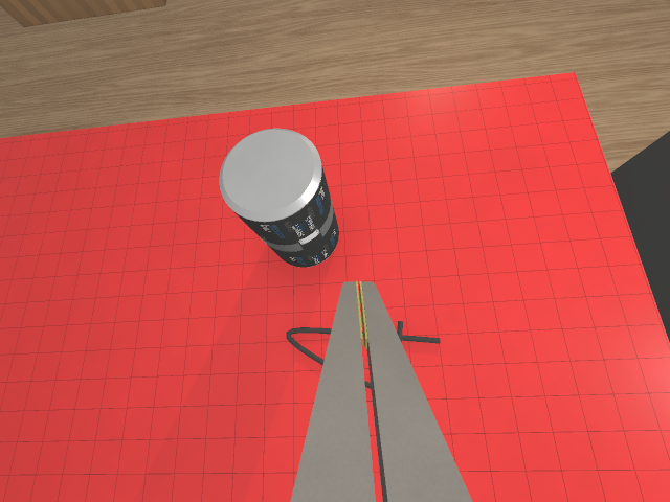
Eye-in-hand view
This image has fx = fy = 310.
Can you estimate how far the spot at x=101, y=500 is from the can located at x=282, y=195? I'd say 299 mm.
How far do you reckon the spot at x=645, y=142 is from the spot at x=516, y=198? About 1313 mm apart.
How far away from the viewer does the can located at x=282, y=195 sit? It's 184 mm away.
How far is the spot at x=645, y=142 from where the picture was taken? 1127 mm.
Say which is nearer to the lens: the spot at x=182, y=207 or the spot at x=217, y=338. The spot at x=217, y=338 is nearer the lens.
